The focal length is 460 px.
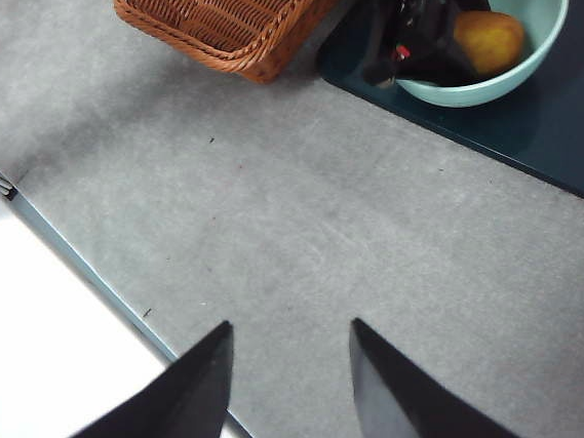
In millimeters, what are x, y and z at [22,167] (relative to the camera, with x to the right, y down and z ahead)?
(-274, -52, 472)

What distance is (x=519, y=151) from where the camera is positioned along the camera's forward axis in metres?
0.32

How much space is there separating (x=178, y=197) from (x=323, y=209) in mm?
131

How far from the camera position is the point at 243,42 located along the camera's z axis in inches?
16.98

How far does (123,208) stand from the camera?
0.41m

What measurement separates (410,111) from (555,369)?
20.1 cm

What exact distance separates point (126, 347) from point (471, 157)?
0.964 ft

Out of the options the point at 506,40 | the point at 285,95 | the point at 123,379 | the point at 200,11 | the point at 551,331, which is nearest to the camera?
the point at 551,331

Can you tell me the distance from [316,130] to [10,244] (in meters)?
0.31

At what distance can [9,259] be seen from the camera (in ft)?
1.41

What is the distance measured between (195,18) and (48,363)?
34.3 centimetres

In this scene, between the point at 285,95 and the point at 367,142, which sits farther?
the point at 285,95

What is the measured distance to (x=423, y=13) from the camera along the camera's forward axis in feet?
0.91

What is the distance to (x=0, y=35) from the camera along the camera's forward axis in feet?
1.89

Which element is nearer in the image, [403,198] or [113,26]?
[403,198]

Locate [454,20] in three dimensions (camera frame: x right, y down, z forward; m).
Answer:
(0.100, -0.123, 0.290)

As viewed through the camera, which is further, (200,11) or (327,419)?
(200,11)

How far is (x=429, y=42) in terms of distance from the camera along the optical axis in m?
0.28

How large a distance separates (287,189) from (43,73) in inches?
13.56

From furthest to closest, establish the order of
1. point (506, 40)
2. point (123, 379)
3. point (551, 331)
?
1. point (123, 379)
2. point (506, 40)
3. point (551, 331)

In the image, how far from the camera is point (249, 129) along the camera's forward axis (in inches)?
15.85

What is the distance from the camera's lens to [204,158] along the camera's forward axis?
40.6 cm

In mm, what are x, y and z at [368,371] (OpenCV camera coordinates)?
(16, 33, 98)
